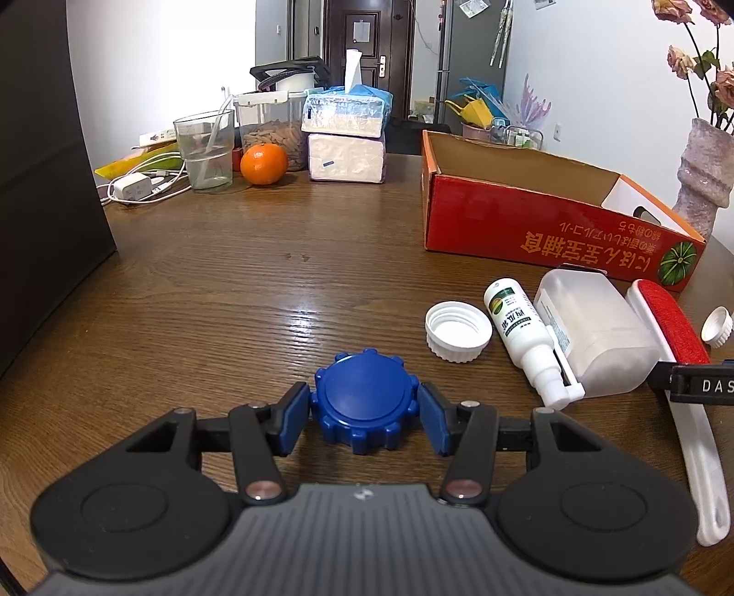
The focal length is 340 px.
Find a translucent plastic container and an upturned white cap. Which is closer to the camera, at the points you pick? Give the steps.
Translucent plastic container: pixel (596, 330), depth ~ 16.4 cm
Upturned white cap: pixel (457, 330), depth ~ 20.2 cm
Compare the depths: 16.4 < 20.2
Closer to the camera: translucent plastic container
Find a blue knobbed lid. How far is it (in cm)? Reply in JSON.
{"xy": [364, 396], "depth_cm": 14.7}
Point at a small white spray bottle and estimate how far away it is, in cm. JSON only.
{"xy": [520, 334], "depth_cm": 18.4}
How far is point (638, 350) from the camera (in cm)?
15.4
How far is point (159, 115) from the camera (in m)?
2.249
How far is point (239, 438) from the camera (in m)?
0.081
